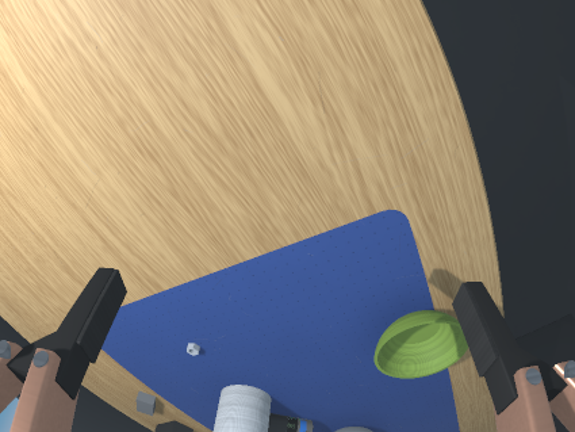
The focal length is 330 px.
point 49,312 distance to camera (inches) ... 13
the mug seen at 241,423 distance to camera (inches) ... 13
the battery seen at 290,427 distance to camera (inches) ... 15
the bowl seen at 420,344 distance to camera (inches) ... 12
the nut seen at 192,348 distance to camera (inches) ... 13
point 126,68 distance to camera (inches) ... 7
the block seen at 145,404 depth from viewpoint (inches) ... 16
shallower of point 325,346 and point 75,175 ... point 75,175
